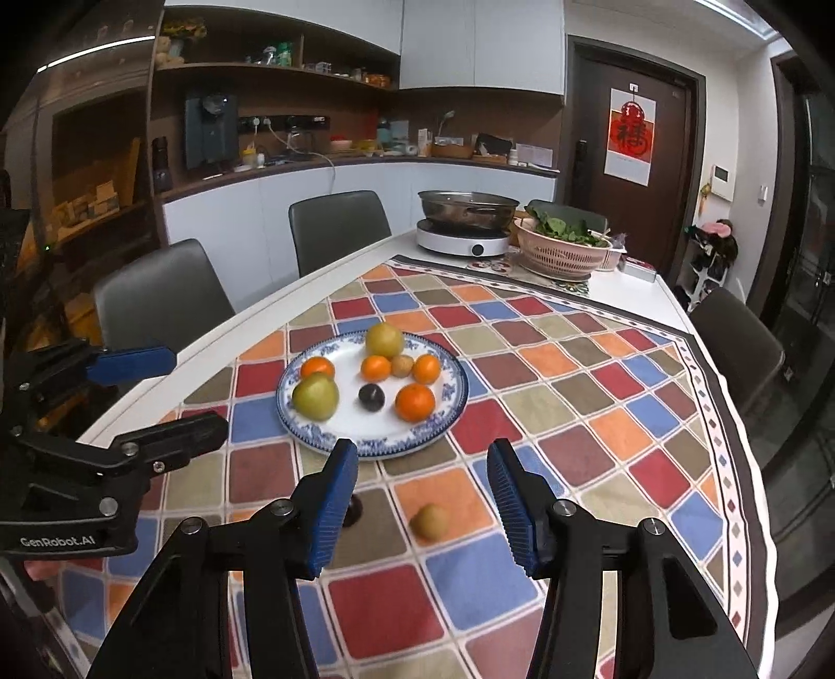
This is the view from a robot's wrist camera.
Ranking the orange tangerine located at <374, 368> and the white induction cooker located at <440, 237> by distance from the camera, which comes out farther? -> white induction cooker
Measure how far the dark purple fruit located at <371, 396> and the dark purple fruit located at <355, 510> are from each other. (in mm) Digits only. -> 127
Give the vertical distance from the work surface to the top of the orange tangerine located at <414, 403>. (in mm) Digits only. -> 33
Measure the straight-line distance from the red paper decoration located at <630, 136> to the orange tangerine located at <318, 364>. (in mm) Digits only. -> 2348
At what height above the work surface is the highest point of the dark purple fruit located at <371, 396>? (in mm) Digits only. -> 25
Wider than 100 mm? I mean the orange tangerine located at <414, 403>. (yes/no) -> No.
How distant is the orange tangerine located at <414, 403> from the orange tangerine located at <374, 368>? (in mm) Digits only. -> 74
